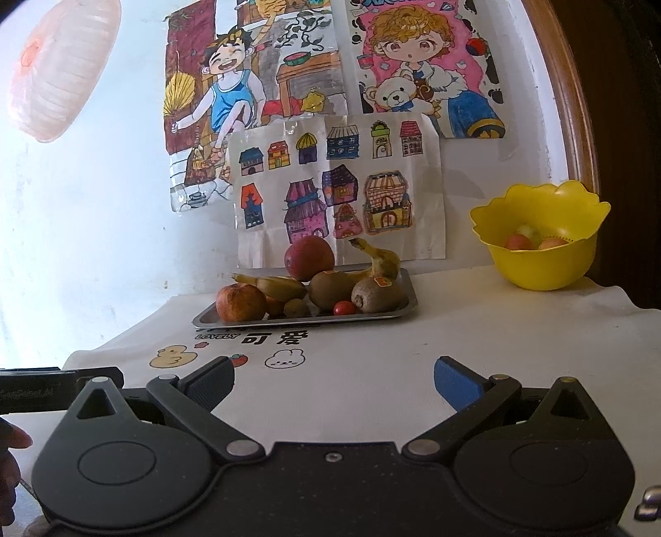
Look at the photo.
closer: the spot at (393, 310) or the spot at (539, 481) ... spot at (539, 481)
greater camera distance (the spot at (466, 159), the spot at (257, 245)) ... spot at (257, 245)
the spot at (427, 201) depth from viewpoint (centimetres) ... 50
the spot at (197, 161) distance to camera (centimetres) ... 53
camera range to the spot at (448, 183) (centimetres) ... 49
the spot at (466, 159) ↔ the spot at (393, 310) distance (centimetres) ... 32
